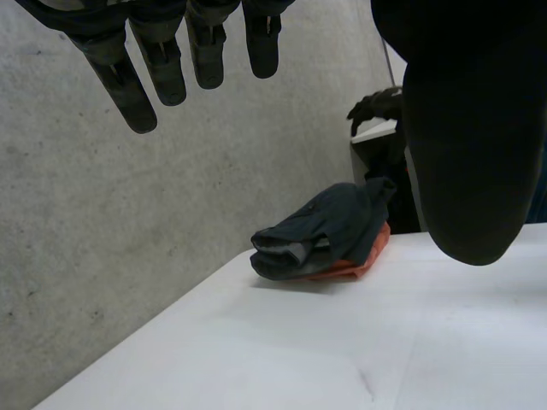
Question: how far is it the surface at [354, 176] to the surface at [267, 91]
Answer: Around 0.727 metres.

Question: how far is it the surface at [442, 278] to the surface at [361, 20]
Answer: Around 2.137 metres.

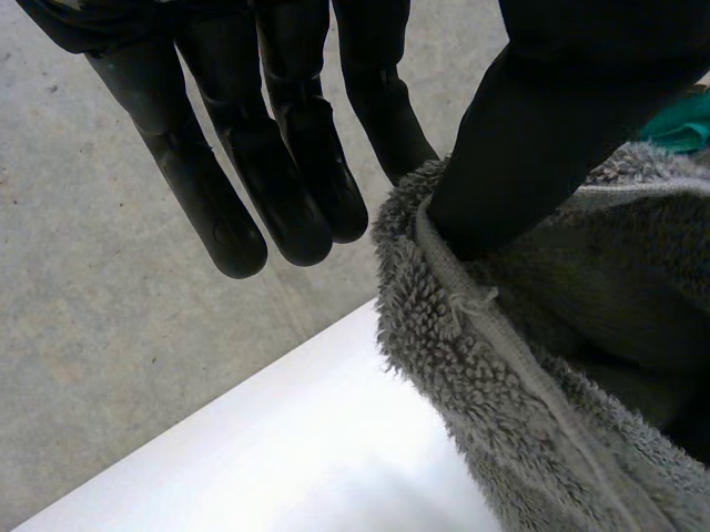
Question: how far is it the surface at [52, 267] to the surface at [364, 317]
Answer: Around 0.442 metres.

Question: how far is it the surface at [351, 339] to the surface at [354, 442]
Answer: Around 0.248 metres.

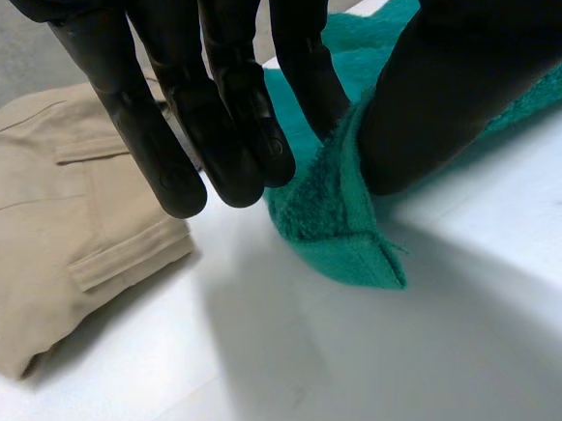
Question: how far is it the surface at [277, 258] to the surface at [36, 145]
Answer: Around 0.199 metres.

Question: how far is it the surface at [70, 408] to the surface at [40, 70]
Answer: Around 0.537 metres.

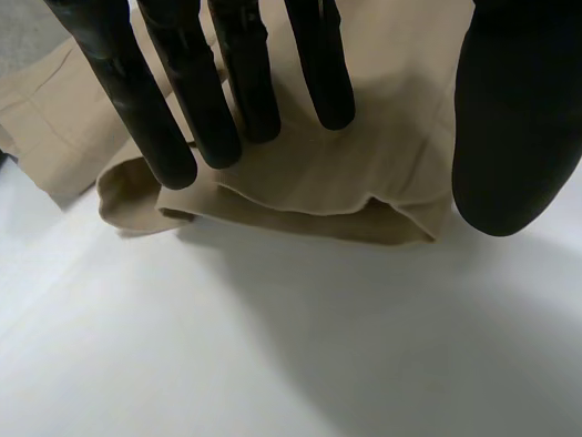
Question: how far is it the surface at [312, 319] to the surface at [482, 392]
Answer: Around 0.066 metres.

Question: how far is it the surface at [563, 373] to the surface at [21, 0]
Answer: Around 0.767 metres.

